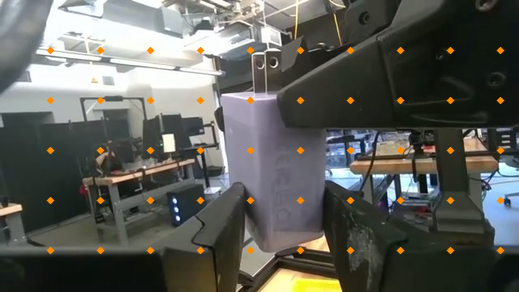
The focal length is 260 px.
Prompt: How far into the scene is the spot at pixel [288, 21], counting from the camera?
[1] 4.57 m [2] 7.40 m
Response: 1

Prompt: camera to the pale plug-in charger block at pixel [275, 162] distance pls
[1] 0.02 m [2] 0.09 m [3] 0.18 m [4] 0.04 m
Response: 2

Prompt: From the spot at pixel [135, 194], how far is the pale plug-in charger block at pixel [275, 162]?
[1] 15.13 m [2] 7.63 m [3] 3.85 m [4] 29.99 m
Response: 3

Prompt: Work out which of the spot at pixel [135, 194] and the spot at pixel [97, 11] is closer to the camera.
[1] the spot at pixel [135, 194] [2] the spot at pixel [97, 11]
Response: 2

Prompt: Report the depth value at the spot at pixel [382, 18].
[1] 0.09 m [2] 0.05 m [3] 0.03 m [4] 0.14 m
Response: 4

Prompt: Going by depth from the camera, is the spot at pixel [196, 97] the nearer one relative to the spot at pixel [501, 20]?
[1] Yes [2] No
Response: 2

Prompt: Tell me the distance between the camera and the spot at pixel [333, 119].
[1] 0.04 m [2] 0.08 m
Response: 2

